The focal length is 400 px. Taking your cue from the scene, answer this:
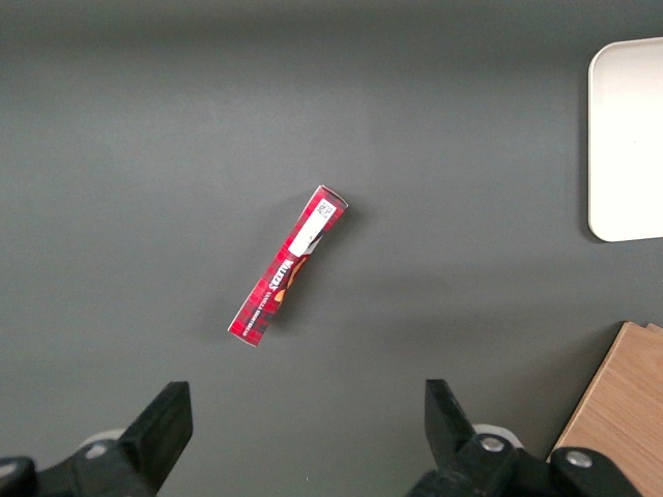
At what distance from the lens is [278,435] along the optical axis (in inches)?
24.19

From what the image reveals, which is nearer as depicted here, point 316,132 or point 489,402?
point 316,132

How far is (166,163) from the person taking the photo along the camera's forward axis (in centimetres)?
54.5

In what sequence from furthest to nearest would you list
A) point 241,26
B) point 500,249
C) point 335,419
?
point 335,419
point 500,249
point 241,26

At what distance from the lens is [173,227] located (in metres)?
0.560

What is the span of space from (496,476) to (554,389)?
61.9cm

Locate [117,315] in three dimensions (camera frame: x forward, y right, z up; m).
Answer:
(0.580, -0.315, -0.089)

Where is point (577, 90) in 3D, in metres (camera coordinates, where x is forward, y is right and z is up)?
(0.533, 0.324, 0.218)

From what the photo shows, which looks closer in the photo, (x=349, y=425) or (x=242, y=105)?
(x=242, y=105)

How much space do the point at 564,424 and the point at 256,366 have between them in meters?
0.478

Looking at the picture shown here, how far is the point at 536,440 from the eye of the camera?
2.067 feet

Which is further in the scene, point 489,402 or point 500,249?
point 489,402

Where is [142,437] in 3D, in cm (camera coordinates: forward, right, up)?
(10.6, -5.1, -4.9)

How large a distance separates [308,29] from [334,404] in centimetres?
52.6

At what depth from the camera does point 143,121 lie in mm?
536

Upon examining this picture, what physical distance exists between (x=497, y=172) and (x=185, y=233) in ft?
1.442

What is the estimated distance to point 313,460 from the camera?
622mm

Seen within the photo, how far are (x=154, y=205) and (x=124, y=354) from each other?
0.747 feet

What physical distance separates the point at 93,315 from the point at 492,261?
579 mm

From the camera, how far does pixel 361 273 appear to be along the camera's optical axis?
57.2cm

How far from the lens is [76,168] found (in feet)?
1.792

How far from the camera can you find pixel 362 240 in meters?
0.564

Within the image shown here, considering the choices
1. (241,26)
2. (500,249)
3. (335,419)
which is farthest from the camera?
(335,419)
